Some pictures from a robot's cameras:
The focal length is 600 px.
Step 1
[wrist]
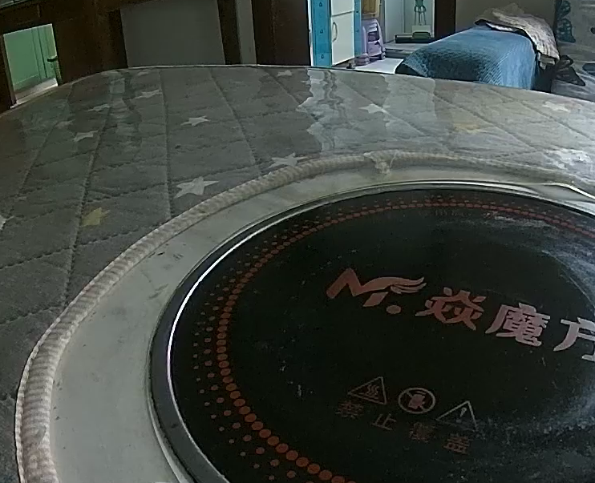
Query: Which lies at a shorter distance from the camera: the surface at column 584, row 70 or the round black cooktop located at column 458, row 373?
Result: the round black cooktop located at column 458, row 373
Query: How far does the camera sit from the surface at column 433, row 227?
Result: 284 millimeters
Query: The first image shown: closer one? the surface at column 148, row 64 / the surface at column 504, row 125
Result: the surface at column 504, row 125
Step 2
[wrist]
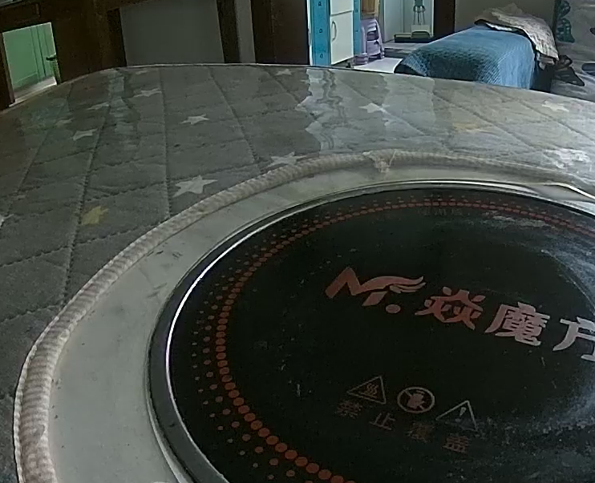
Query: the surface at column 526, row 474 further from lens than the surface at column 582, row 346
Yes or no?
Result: no
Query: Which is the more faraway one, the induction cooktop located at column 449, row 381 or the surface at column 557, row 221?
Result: the surface at column 557, row 221
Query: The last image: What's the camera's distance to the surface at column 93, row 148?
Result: 445 millimeters
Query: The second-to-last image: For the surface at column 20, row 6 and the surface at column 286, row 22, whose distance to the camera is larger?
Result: the surface at column 286, row 22
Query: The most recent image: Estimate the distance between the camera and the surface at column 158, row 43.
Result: 2728 millimeters
